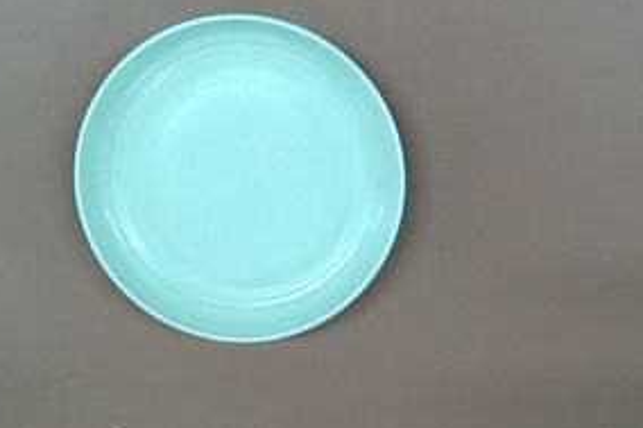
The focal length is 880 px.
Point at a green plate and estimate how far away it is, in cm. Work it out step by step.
Position in the image: (243, 175)
Endpoints: (73, 178), (406, 178)
Apparent size = 406 - 73 = 333 px
Actual size ≈ 20.0 cm
Distance from the camera = focal length * actual size / apparent size = 880 * 20.0 / 333 = 52.9 cm
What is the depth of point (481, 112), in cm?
54.5
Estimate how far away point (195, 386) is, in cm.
58.1
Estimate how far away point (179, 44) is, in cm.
52.0
